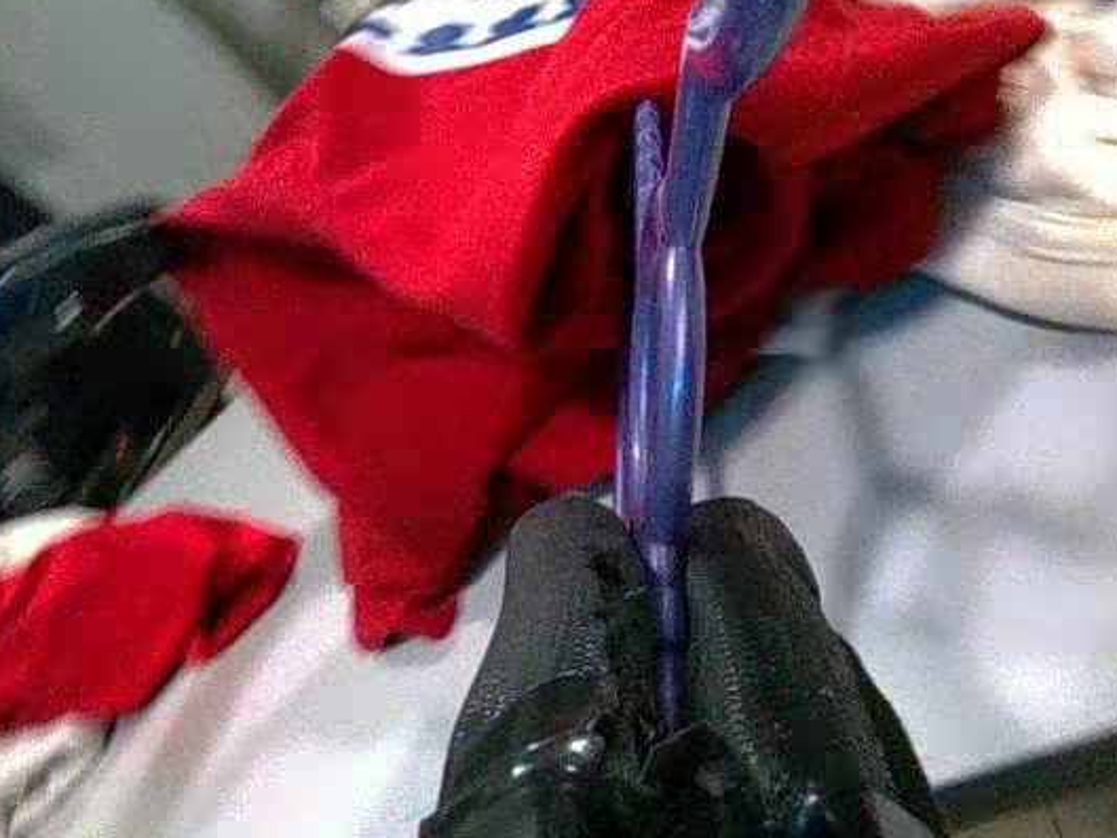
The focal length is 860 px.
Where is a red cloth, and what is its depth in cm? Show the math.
Location: (127, 600)
Edge pixels: (70, 538), (133, 710)
Apparent size = sqrt((133 - 70)^2 + (710 - 538)^2) = 183 px
Real size ≈ 10.5 cm
Distance = focal length * real size / apparent size = 860 * 10.5 / 183 = 49.3 cm
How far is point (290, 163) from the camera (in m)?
0.243
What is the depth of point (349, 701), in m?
0.306
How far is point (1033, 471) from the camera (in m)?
0.162
